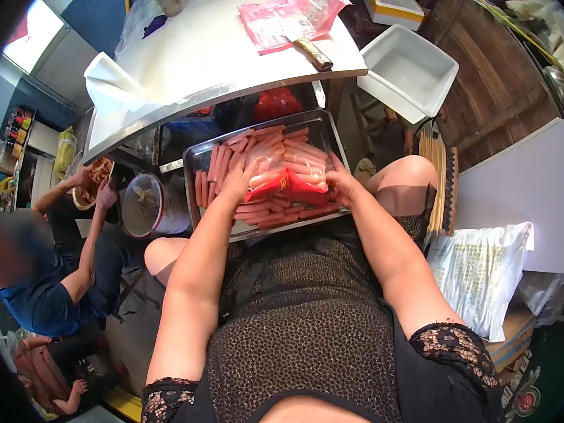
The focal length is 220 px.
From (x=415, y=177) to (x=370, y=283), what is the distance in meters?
0.237

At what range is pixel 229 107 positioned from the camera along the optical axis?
897mm

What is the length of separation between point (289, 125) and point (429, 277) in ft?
1.805

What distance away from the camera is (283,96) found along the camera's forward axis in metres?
0.723

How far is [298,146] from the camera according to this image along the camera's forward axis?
0.521 metres

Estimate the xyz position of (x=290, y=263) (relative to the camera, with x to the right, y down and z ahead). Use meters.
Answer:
(0.018, 0.109, 0.448)

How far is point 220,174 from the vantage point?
62.8 cm

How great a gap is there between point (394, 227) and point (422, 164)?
159 mm

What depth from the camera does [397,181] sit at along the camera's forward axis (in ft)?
1.303

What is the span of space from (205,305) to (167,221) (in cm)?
58.2

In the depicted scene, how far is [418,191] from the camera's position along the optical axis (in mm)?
377

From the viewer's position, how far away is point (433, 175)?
1.220 feet

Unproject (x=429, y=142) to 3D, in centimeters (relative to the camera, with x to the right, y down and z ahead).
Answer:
(49.7, -23.2, 58.5)

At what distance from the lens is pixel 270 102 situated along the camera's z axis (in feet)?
2.415

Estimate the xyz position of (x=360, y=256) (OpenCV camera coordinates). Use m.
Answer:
(0.169, 0.097, 0.440)

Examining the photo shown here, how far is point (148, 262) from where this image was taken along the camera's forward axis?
17.27 inches

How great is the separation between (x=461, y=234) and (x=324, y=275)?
0.595 m
